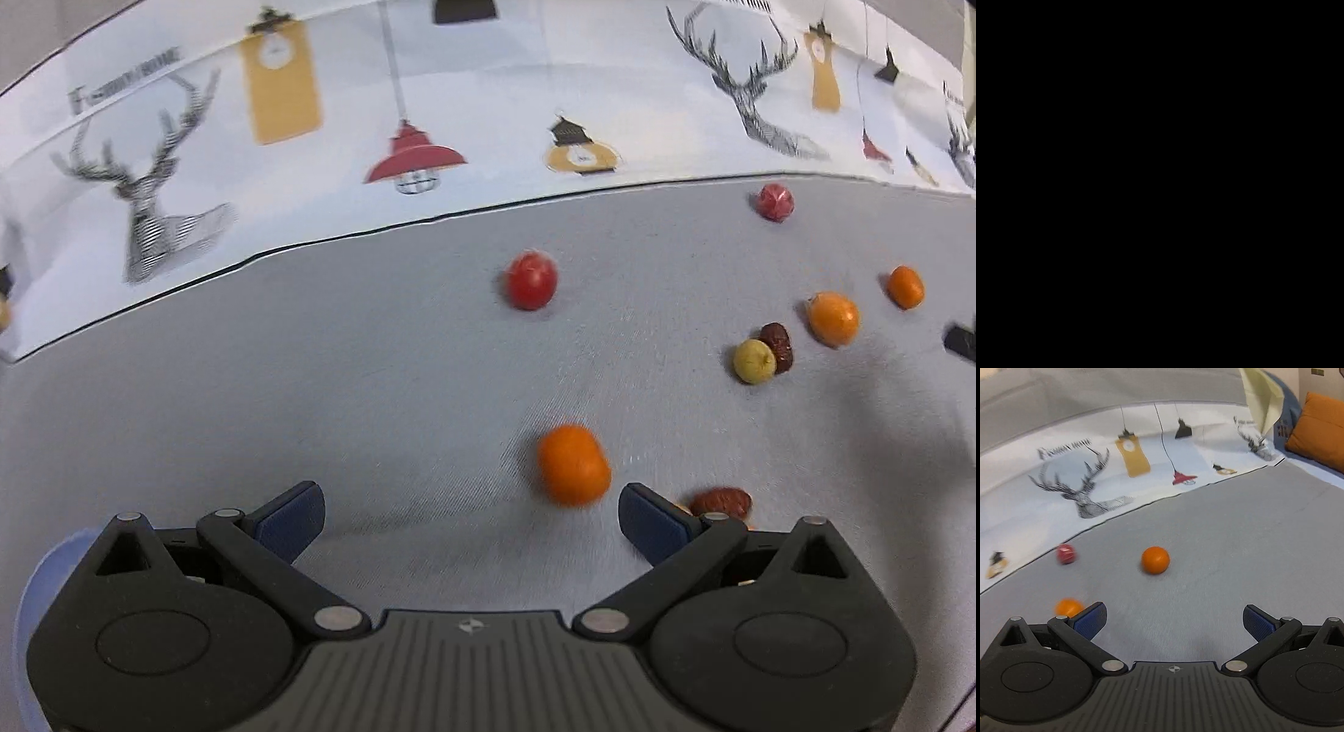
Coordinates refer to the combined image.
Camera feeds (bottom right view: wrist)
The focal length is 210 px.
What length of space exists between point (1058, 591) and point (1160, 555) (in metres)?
0.15

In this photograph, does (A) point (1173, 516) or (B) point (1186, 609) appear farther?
(A) point (1173, 516)

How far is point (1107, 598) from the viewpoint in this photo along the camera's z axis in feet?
0.80

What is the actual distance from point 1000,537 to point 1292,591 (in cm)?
52.3

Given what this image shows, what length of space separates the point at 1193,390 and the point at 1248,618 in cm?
63.5

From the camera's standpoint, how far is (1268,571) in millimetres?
247

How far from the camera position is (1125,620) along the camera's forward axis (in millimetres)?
217

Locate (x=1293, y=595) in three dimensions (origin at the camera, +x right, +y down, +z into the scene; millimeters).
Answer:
(157, 54, 212)

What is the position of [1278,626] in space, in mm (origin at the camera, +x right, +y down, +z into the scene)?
(55, 36, 83)

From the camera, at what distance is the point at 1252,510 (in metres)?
0.37

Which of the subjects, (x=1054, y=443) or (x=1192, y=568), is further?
(x=1054, y=443)

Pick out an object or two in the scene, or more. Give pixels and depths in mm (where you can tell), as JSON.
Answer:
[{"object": "red fruit", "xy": [1066, 553], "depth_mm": 296}, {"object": "blurred orange", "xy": [1068, 607], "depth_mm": 211}, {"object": "orange cushion", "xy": [1342, 438]}]

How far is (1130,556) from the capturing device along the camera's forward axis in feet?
0.99

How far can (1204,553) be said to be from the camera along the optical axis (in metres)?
0.29

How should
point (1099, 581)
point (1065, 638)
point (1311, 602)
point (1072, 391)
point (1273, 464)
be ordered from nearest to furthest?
point (1065, 638) → point (1311, 602) → point (1099, 581) → point (1072, 391) → point (1273, 464)

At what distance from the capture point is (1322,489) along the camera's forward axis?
1.465 ft

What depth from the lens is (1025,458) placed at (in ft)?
1.14

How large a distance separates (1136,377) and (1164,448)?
218 mm
